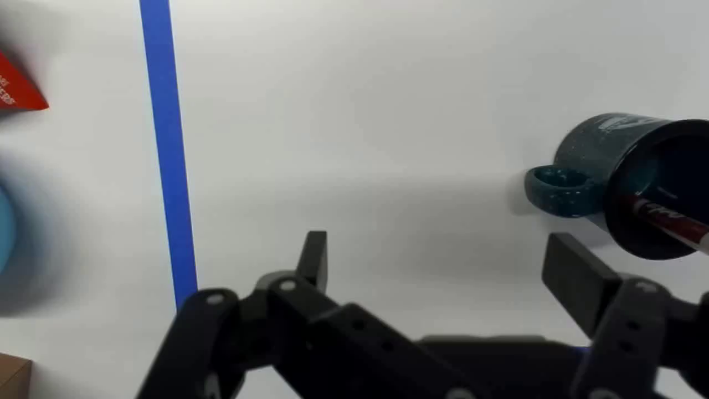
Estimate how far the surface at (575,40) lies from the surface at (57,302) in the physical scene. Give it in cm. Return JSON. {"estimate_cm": 54.6}
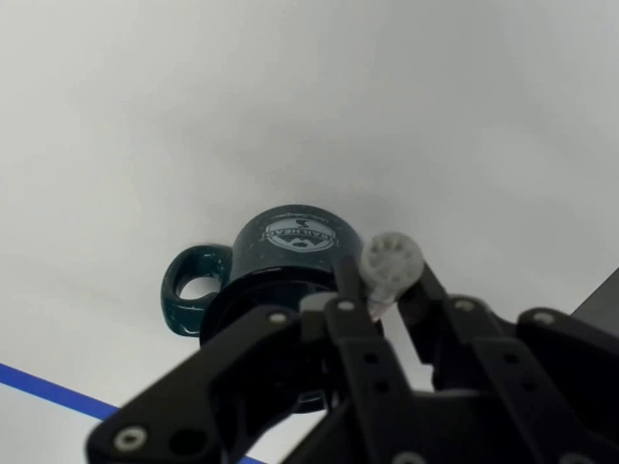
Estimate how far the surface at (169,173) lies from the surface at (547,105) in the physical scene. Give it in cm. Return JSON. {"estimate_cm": 23.7}
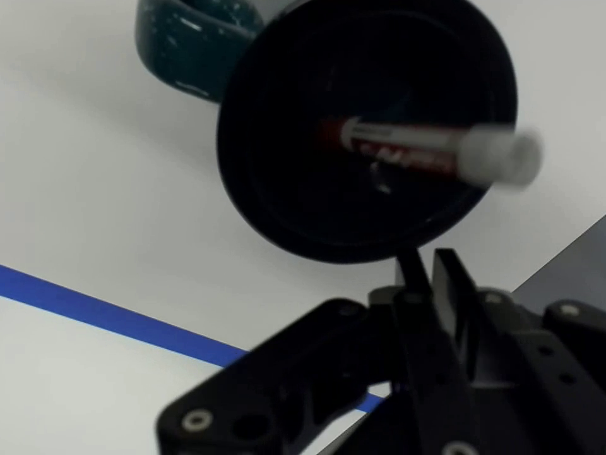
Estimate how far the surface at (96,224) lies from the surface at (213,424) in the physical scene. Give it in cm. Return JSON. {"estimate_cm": 21.0}
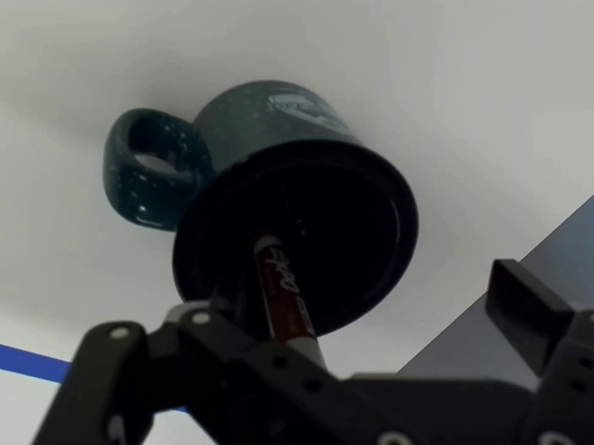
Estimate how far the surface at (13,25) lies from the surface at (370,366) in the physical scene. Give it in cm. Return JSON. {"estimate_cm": 34.4}
